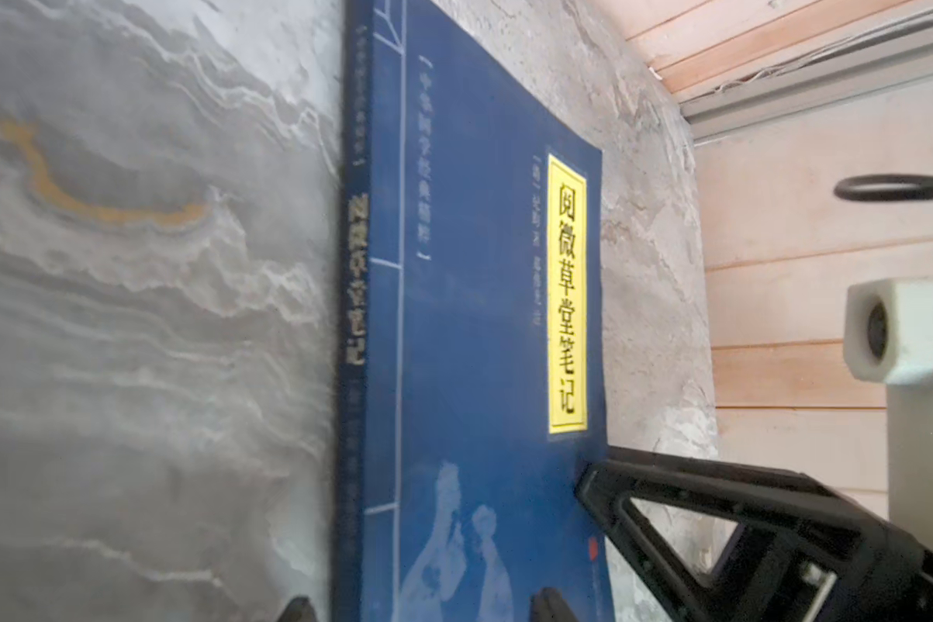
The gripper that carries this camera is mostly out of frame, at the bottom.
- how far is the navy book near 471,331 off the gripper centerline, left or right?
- right by 13 millimetres
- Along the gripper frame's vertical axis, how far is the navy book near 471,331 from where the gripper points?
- up by 20 millimetres
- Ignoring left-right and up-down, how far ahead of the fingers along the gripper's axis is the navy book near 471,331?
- about 64 millimetres
